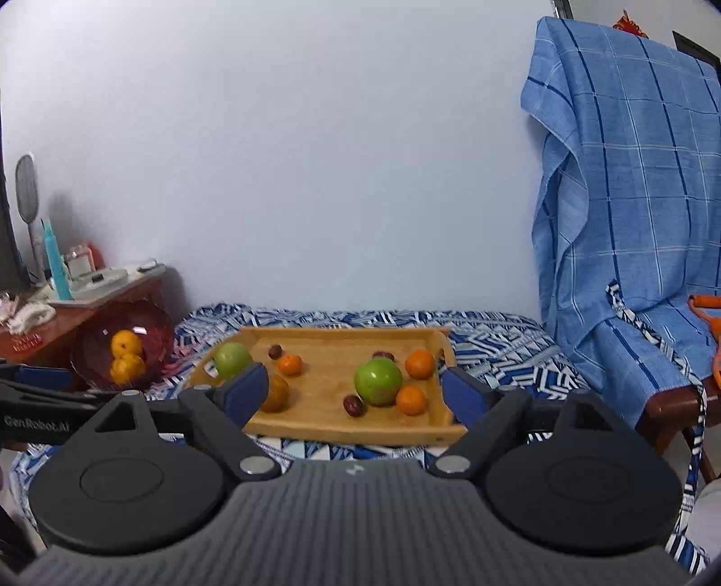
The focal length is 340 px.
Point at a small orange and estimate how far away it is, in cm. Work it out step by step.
Position in the image: (411, 401)
Edges: (401, 411), (422, 390)
Apparent size = sqrt((422 - 401)**2 + (411 - 390)**2) = 30 px
Physical size ~ 3.4 cm
Distance = focal length * physical size / apparent size = 340 * 3.4 / 30 = 38.5 cm
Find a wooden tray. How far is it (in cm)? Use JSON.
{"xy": [331, 354], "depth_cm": 53.1}
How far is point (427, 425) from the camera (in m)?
0.355
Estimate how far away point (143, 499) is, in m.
0.040
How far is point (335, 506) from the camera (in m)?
0.046
